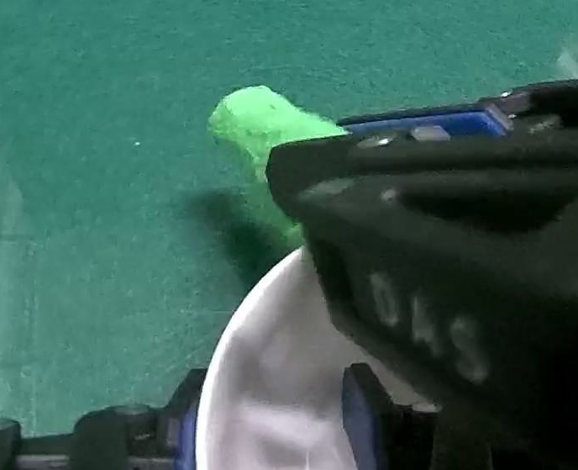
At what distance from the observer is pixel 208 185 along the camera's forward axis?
0.20 meters

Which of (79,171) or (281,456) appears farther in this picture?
(79,171)

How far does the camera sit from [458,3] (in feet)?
0.84

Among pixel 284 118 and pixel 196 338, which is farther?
pixel 196 338

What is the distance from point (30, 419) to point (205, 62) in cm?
14.0

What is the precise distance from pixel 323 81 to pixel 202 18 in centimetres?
5.8

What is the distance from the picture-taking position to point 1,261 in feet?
0.60

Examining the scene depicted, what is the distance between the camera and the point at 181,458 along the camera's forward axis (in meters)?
0.10

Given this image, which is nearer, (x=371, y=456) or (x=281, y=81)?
(x=371, y=456)

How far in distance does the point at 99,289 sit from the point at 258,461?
82mm

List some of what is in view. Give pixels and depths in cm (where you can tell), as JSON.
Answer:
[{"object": "green glass-topped table", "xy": [21, 72]}, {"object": "white bowl", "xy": [273, 375], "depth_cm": 13.3}, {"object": "bright green sponge", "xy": [256, 139]}]

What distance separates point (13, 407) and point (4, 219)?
0.06 meters

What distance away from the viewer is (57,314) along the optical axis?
17.6 cm

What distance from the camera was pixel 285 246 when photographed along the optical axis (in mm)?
192

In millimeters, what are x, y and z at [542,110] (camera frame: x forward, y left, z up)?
(109, -47, 23)

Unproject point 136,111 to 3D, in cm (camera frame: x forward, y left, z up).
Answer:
(21.4, 5.4, 4.3)

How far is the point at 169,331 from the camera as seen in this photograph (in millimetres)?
176

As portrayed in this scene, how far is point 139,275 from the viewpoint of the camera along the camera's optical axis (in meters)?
0.18
